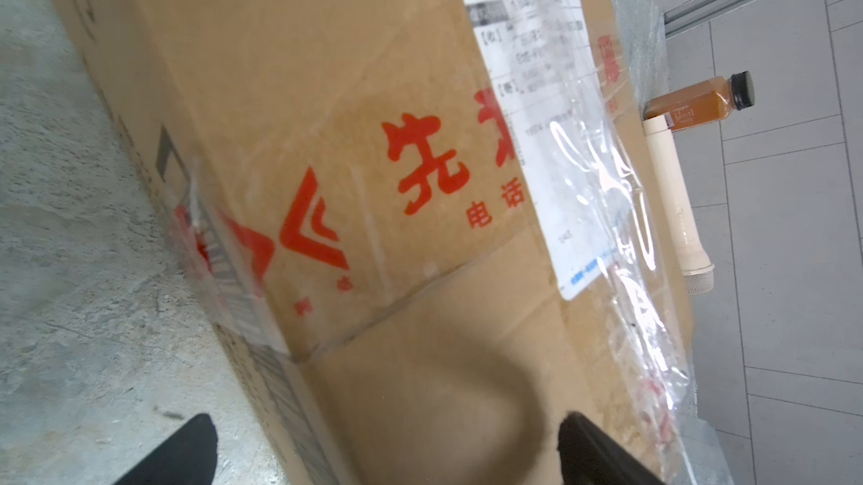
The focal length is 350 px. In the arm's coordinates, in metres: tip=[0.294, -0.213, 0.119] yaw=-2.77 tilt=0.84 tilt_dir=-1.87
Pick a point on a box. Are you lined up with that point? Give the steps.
Box: at (267, 18)
Going straight down, the gripper lands at: (383, 434)
Error right in the picture: about -0.040 m
Error up in the picture: about 0.084 m
Picture right, in the arm's axes = (cos(yaw), sin(yaw)) = (cos(-2.77), sin(-2.77)) = (-0.932, -0.363)
Picture up, in the arm's axes = (-sin(yaw), cos(yaw)) = (0.363, -0.932)
Move = error right * picture right + error up * picture up = -0.040 * (-0.932, -0.363) + 0.084 * (0.363, -0.932) = (0.068, -0.064) m
New position = tip + move = (0.294, -0.213) + (0.068, -0.064) = (0.362, -0.277) m
Distance to move = sqrt(0.068^2 + (-0.064)^2) = 0.093 m
Lined up (within 0.02 m)? 0.093 >= 0.02, so no
